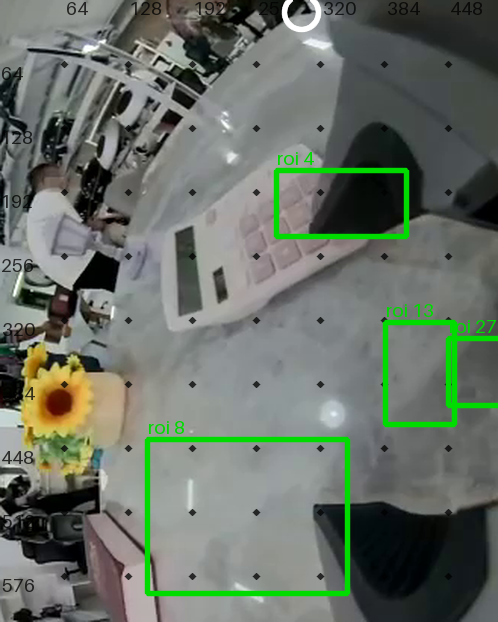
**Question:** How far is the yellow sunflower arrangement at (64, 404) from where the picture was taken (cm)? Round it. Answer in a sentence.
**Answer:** It's roughly 22 cm from the lens.

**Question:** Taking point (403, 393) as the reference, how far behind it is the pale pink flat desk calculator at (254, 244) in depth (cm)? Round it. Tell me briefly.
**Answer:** Approximately 7 cm.

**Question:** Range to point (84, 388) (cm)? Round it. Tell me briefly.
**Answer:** Around 23 cm.

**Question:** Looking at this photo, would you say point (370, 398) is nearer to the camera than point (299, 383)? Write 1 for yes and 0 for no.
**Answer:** 1

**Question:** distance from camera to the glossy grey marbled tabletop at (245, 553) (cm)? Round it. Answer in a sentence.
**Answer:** I'd estimate 10 cm.

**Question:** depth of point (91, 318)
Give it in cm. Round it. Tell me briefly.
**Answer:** Around 161 cm.

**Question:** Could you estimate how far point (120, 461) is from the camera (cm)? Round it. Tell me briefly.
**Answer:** About 26 cm.

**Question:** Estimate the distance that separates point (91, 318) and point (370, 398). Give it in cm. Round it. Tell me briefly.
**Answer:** Close to 201 cm.

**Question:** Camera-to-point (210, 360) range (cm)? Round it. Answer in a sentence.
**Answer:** The depth is 19 cm.

